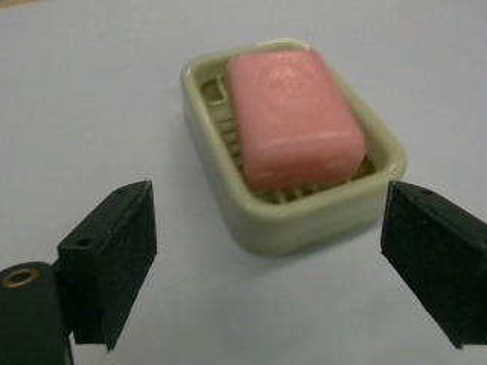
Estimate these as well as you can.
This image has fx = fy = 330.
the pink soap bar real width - 5.1 cm
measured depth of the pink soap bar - 14.6 cm
